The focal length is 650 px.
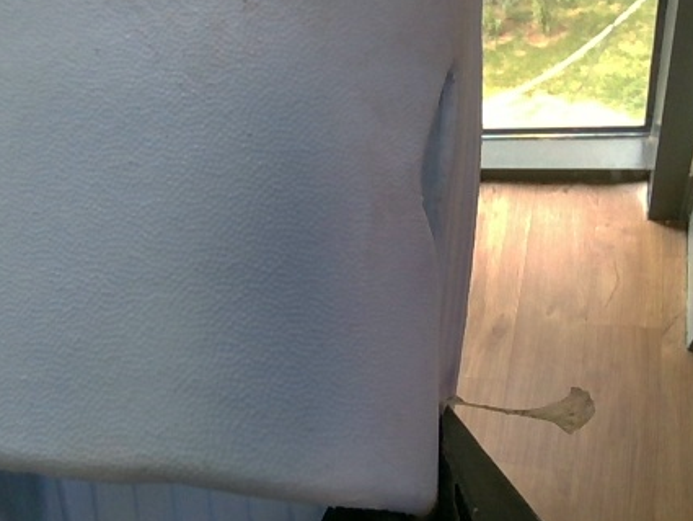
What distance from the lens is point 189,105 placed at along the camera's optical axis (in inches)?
2.68

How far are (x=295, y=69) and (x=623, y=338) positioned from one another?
875 mm

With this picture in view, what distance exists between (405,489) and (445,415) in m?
0.019

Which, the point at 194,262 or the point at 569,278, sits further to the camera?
the point at 569,278

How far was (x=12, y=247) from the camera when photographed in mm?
69

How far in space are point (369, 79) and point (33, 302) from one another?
0.142ft

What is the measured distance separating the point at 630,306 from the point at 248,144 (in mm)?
906

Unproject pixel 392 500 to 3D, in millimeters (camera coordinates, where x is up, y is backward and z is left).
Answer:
(-26, -68, -5)

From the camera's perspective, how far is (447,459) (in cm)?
7.7

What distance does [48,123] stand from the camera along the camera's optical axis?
0.070m

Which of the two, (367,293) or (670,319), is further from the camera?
(670,319)

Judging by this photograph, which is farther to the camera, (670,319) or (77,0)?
(670,319)

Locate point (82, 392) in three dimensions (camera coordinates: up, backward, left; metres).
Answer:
(-0.013, -0.065, 0.027)

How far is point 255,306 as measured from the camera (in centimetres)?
6.6

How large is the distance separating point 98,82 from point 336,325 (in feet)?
0.118

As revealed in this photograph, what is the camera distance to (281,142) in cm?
6.9

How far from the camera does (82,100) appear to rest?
0.069 metres

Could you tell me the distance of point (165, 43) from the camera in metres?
0.069

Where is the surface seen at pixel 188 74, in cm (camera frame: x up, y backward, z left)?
(1.9, -6.8, 1.6)

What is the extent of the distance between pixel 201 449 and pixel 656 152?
37.96 inches

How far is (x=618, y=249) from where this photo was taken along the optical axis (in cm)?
94.4
